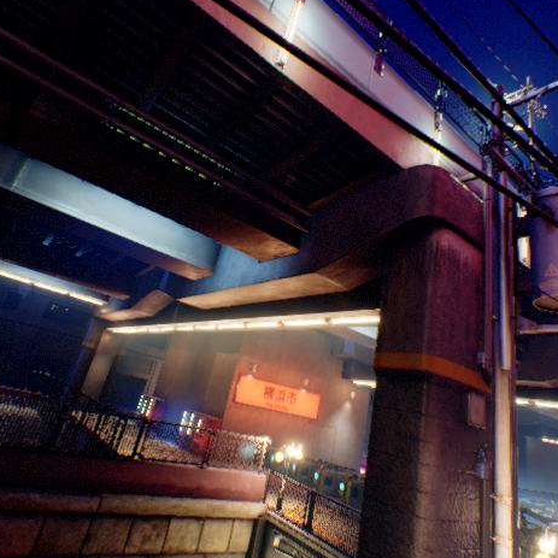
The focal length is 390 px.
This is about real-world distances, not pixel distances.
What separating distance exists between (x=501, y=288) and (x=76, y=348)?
44.3 meters

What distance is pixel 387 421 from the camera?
788cm

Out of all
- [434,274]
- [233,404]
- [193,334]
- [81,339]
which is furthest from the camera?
[81,339]

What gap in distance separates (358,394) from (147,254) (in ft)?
69.5

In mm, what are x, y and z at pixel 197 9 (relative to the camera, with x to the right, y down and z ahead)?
(-1379, -4542, 6079)

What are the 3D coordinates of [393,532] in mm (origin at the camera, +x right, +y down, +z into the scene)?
(1989, 4321, 7106)

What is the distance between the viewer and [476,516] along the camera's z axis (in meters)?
7.66

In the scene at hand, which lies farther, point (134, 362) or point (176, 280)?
point (134, 362)

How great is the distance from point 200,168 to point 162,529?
1129cm

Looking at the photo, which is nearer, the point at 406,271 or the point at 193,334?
the point at 406,271

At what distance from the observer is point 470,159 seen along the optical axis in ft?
36.3

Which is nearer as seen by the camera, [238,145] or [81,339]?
[238,145]

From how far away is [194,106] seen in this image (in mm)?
8762

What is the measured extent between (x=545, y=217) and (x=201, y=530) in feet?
48.8

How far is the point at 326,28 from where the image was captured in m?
7.86

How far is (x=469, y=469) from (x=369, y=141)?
693 cm

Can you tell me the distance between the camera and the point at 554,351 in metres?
17.6

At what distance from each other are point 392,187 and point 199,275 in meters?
9.78

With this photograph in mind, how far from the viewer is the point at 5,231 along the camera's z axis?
2102cm

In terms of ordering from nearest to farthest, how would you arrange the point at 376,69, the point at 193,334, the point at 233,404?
the point at 376,69
the point at 233,404
the point at 193,334

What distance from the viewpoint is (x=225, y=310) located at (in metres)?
16.8

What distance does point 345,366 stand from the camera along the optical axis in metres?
29.4

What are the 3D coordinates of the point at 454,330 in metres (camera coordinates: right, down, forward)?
(3.62, 1.03, 7.98)
